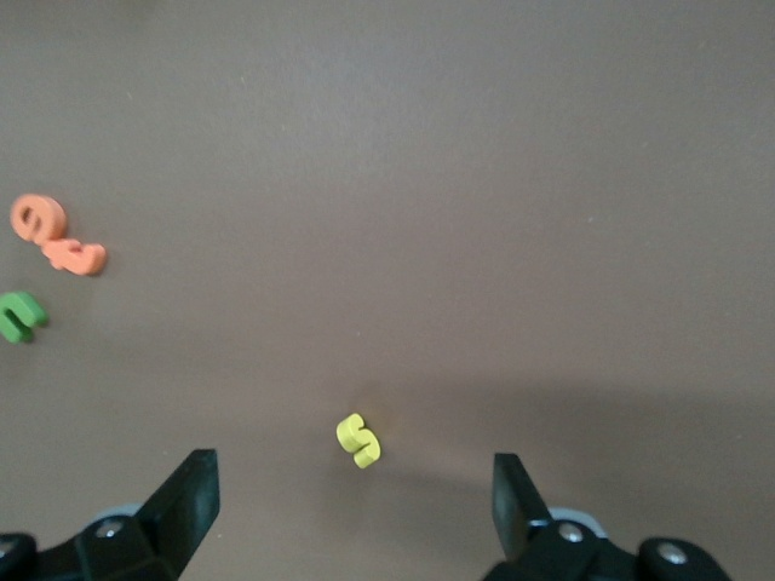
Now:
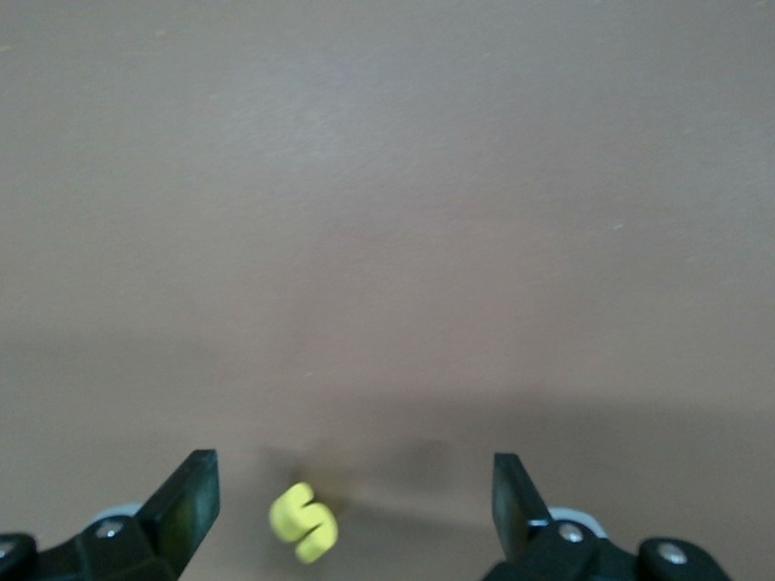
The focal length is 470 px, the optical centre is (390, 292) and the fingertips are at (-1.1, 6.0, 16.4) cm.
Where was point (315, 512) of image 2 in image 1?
[366, 435]
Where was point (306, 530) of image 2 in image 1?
[361, 446]
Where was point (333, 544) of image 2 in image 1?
[378, 458]
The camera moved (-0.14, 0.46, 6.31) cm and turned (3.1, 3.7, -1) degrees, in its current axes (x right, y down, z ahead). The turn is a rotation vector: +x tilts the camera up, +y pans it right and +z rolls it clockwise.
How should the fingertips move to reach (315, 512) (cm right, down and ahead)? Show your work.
Match in image 1: (366, 435)
Lens distortion: small
With the camera's turn undone = (366, 435) rotated by (-3.1, -3.7, 1) degrees = (332, 463)
Disparity in y = 463 - 512 = -49 px
Pixels from centre = 463 - 292 = 171 px
Depth = (focal length * move down - pixels from centre * move ahead) / disparity = (470 * 0.46 - 171 * 6.31) / (-49) = (216.2 - 1079.01) / (-49) = -862.81 / (-49) = 17.6 cm
Right of the camera = (x - centre x) * depth / focal length = (315 - 390) * 17.6 / 470 = -2.8 cm
Down from the camera = (y - centre y) * depth / focal length = (512 - 292) * 17.6 / 470 = 8.2 cm
Offset = (right, down, depth) - fingertips = (-2.8, 8.2, 17.6) - (-1.1, 6.0, 16.4) = (-1.7, 2.2, 1.2) cm
Between the fingers? no
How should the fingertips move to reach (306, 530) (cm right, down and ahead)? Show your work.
Match in image 1: (361, 446)
Lens distortion: small
With the camera's turn undone = (361, 446) rotated by (-3.1, -3.7, 1) degrees = (327, 475)
Disparity in y = 475 - 530 = -55 px
Pixels from centre = 475 - 292 = 183 px
Depth = (focal length * move down - pixels from centre * move ahead) / disparity = (470 * 0.46 - 183 * 6.31) / (-55) = (216.2 - 1154.73) / (-55) = -938.53 / (-55) = 17.1 cm
Right of the camera = (x - centre x) * depth / focal length = (306 - 390) * 17.1 / 470 = -3.1 cm
Down from the camera = (y - centre y) * depth / focal length = (530 - 292) * 17.1 / 470 = 8.7 cm
Offset = (right, down, depth) - fingertips = (-3.1, 8.7, 17.1) - (-1.1, 6.0, 16.4) = (-2.0, 2.7, 0.7) cm
Between the fingers? no
